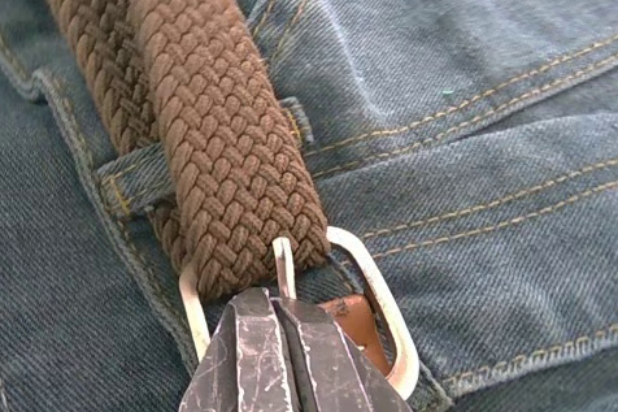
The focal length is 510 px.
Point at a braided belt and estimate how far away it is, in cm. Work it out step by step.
Location: (151, 20)
Endpoints: (109, 132), (262, 61)
Size in pixels = sqrt((262 - 109)^2 + (132 - 61)^2) = 169 px
True size ≈ 3.9 cm
Depth = focal length * true size / size in pixels = 510 * 3.9 / 169 = 11.8 cm
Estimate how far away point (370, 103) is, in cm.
13.1
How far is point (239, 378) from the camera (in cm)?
6.5
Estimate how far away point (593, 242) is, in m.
0.12
